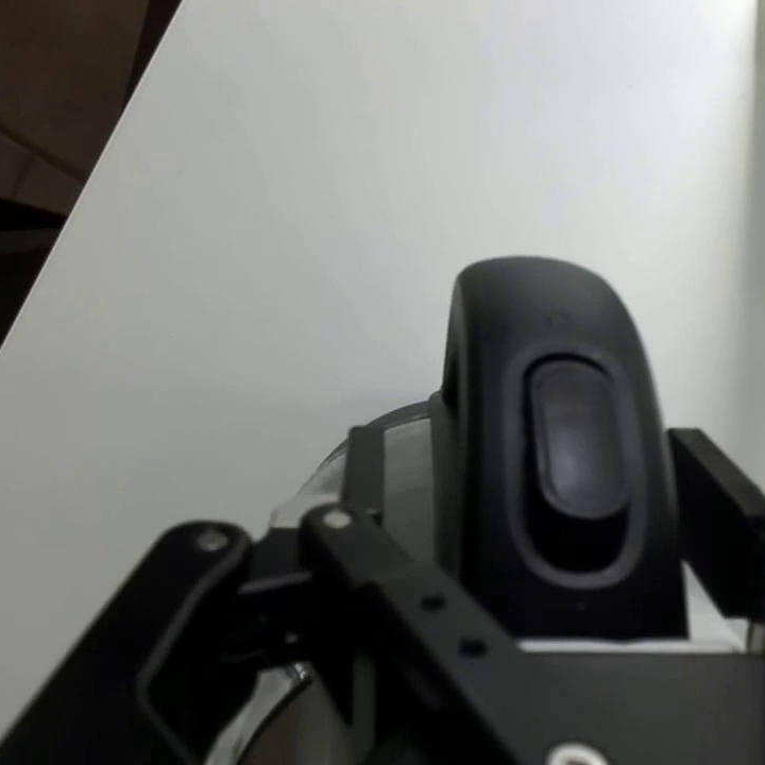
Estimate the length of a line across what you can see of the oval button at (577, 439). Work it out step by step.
Physical size ≈ 1.7 cm
Edges: (534, 445), (620, 435)
Size in pixels = √((620 − 534)² + (445 − 435)²) = 87 px
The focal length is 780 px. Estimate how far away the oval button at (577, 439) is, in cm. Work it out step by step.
Distance from the camera = focal length × physical size ÷ size in pixels = 780 × 1.7 ÷ 87 = 15.2 cm
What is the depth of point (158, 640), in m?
0.094
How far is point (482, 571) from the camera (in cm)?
13.7
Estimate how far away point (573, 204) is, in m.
0.312
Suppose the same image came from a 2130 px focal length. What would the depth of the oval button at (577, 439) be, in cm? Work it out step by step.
Distance from the camera = focal length × physical size ÷ size in pixels = 2130 × 1.7 ÷ 87 = 41.6 cm
